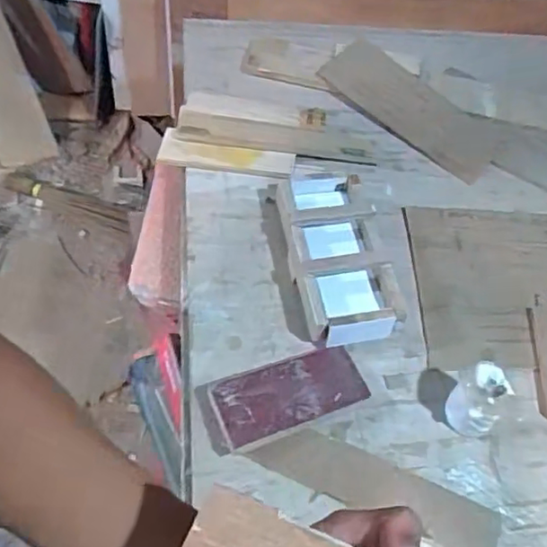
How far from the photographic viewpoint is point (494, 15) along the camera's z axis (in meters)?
1.682

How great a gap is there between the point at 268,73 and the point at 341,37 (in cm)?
18.9

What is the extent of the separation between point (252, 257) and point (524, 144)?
575 millimetres

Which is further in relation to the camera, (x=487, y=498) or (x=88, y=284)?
(x=88, y=284)

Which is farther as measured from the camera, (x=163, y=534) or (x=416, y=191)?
(x=416, y=191)

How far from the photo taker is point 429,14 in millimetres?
1651

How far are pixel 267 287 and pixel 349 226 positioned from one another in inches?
6.13

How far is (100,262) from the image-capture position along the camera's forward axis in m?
1.723

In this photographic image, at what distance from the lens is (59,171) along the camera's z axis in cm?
185.5

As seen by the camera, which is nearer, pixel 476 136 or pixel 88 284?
pixel 476 136

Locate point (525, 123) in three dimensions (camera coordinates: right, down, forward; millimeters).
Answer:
(499, -297, 1089)

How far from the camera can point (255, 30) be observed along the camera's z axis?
1.194m

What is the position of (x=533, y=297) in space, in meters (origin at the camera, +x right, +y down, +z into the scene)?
(0.406, 0.037, 0.875)

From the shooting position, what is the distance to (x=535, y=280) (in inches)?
35.02

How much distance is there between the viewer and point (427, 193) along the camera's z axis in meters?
0.993

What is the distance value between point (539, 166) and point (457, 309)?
14.99 inches

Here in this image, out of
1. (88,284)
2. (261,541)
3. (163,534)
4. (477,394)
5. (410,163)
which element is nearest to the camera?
(261,541)

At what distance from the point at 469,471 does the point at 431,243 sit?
1.148ft

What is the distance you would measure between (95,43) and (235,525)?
1823mm

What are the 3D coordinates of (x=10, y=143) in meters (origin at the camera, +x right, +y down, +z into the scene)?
(-0.759, -0.385, 1.767)

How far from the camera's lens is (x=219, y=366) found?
79.9 centimetres

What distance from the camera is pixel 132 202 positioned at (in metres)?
1.823

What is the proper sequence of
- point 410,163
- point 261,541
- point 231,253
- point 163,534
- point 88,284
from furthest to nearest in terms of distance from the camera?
point 88,284 > point 410,163 > point 231,253 > point 163,534 > point 261,541
